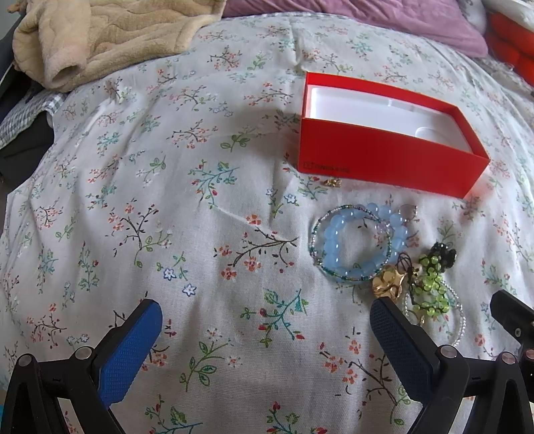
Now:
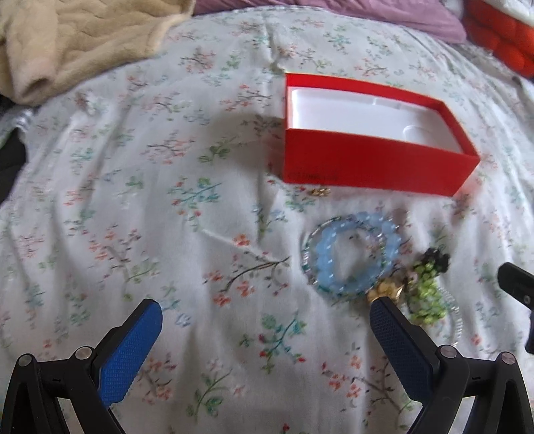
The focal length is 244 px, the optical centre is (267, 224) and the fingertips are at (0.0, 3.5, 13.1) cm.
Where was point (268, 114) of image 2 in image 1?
[289, 110]
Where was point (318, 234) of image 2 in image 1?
[327, 220]
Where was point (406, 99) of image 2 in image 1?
[420, 102]
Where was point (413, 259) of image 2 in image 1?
[419, 252]
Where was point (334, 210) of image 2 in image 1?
[344, 200]
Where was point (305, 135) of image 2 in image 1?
[319, 125]
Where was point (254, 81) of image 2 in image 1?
[277, 81]
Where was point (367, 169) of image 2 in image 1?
[378, 163]
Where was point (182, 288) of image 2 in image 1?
[191, 259]
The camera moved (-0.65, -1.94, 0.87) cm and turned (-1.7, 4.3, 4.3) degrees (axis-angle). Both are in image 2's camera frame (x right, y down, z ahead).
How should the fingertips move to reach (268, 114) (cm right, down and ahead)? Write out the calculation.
In image 1: (289, 110)
Lens distortion: too large to triangulate
Estimated depth: about 24.7 cm
Right of the camera: about 0.1 cm
Down from the camera: about -12.0 cm
From the fingertips = (right, down, depth) - fingertips = (0.1, -12.0, 24.7) - (0.0, 3.5, 13.1) = (0.1, -15.5, 11.6) cm
Between the fingers? no
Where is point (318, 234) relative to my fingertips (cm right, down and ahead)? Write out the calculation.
In image 1: (327, 220)
Lens distortion: small
With the camera's turn undone = (327, 220) rotated by (1.7, -4.3, -4.3) degrees = (307, 209)
Parallax in y = 209 - 234 = -25 px
Pixels from centre = 209 - 224 = -15 px
Depth = (focal length * move down - pixels from centre * move ahead) / parallax = (244 * (-1.94) - (-15) * 0.87) / (-25) = (-473.36 - (-13.05)) / (-25) = -460.31 / (-25) = 18.4 cm
Right of the camera = (x - centre x) * depth / focal length = (318 - 267) * 18.4 / 244 = 3.8 cm
Down from the camera = (y - centre y) * depth / focal length = (234 - 224) * 18.4 / 244 = 0.8 cm
From the fingertips = (right, down, depth) - fingertips = (3.8, 0.8, 18.4) - (0.0, 3.5, 13.1) = (3.8, -2.7, 5.3) cm
Between the fingers? no
